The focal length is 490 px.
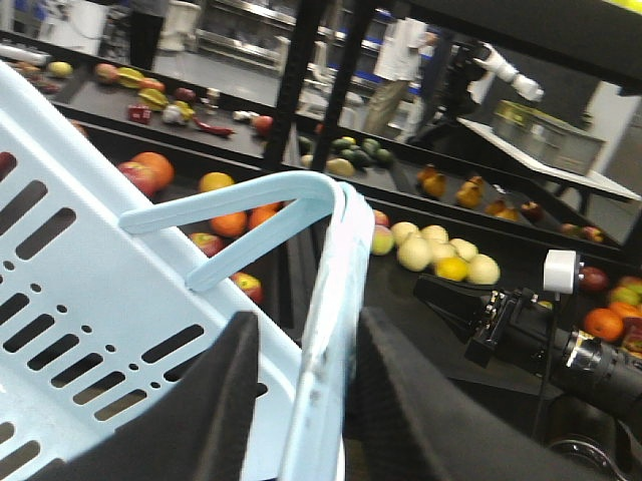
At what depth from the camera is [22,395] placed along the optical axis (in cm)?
29.2

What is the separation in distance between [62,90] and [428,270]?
1.208 m

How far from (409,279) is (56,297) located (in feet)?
3.211

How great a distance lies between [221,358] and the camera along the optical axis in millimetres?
91

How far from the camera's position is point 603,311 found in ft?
3.801

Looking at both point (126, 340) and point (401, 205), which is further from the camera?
point (401, 205)

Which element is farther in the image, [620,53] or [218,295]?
[620,53]

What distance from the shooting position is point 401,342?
0.099 m

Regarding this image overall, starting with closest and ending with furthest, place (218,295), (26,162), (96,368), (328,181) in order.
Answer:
(328,181) < (26,162) < (218,295) < (96,368)

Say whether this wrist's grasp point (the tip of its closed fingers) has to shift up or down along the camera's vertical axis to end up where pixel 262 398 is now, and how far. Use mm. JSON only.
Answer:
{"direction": "down", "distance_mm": 67}

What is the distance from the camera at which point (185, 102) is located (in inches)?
74.51

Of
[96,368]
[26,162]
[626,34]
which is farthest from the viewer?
[626,34]

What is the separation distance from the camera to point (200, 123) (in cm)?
171.4

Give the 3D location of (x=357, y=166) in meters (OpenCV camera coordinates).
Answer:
(0.182, -0.201, 1.875)

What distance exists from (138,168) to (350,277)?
3.288 ft

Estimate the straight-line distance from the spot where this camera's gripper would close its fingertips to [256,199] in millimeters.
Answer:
96

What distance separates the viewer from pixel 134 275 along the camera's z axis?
24.4 cm

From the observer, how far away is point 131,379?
0.281 meters

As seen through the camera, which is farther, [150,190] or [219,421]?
[150,190]

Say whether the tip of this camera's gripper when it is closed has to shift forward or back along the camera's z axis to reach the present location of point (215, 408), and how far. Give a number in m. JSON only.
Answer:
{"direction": "back", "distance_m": 0.045}

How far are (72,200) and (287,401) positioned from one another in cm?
15.1

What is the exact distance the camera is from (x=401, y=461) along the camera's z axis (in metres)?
0.078

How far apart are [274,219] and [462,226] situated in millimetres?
1305

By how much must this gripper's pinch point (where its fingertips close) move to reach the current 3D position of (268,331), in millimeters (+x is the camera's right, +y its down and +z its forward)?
(-22, 28, 138)

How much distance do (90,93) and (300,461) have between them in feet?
6.097

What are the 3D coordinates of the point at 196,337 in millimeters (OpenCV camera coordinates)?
(-60, 63, 265)

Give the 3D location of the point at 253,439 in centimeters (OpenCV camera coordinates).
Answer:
(-3.2, 12.4, 28.1)
